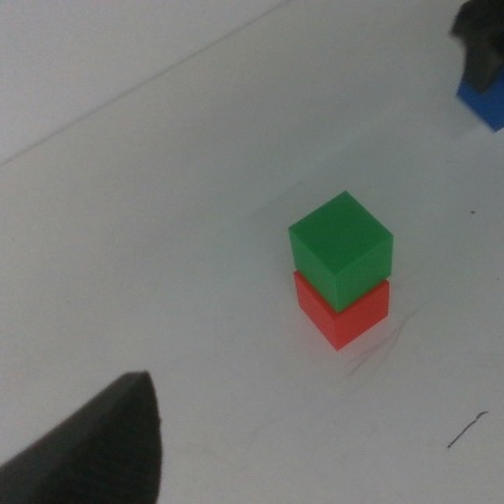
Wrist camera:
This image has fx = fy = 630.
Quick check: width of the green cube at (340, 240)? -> I'd put it at 6.3 centimeters.
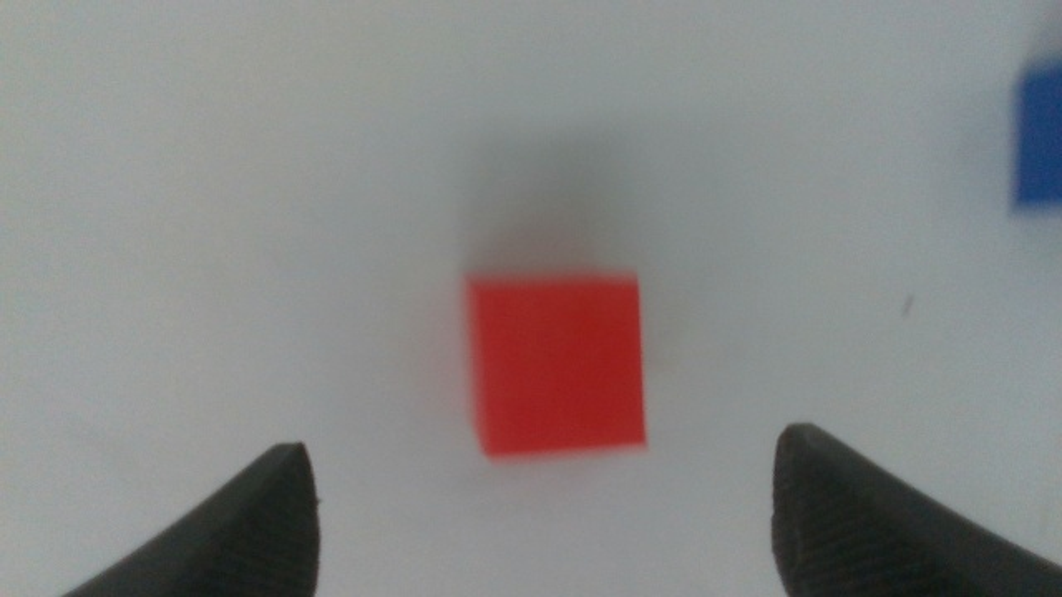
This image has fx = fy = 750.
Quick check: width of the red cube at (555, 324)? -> I'd put it at 4.8 centimeters.
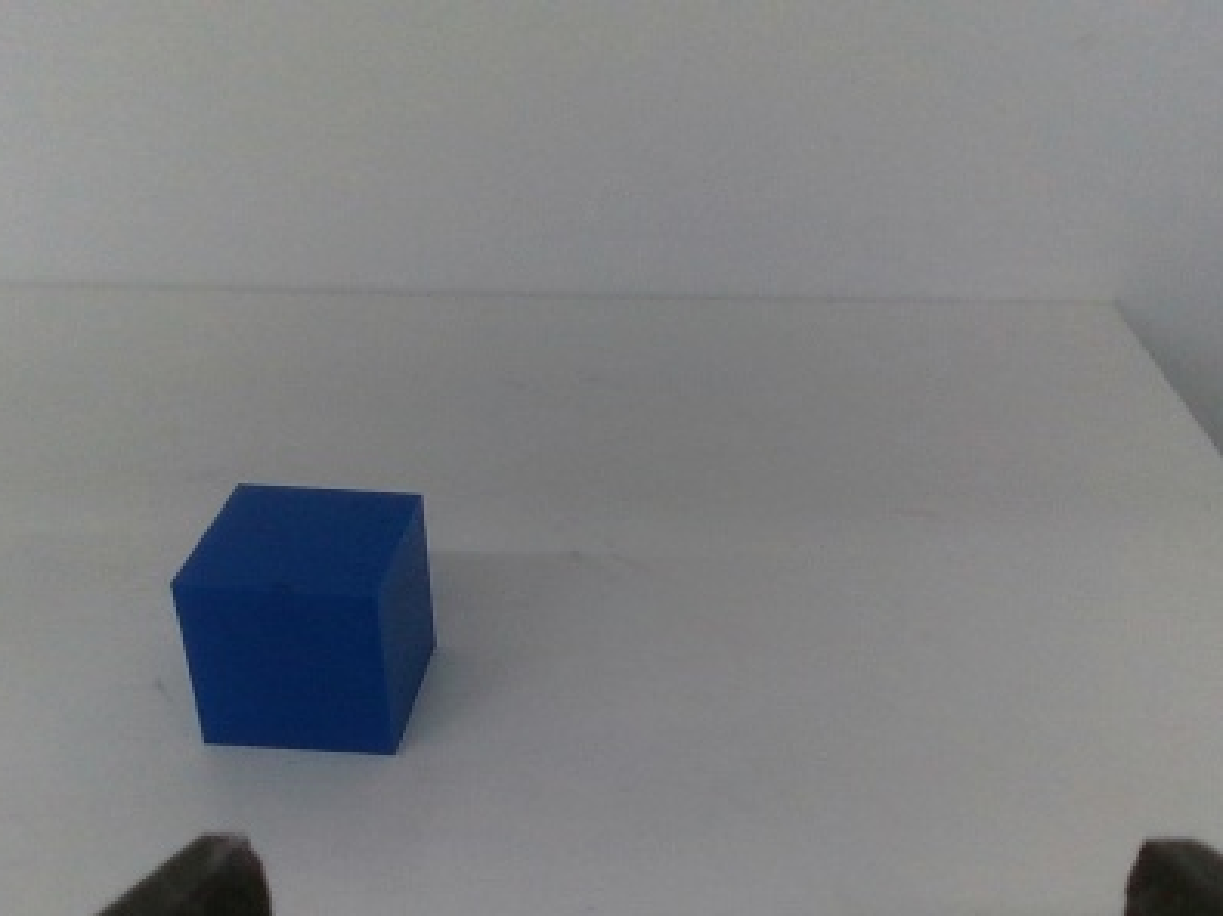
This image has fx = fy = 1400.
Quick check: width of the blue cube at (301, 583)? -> I'd put it at 7.0 centimeters.
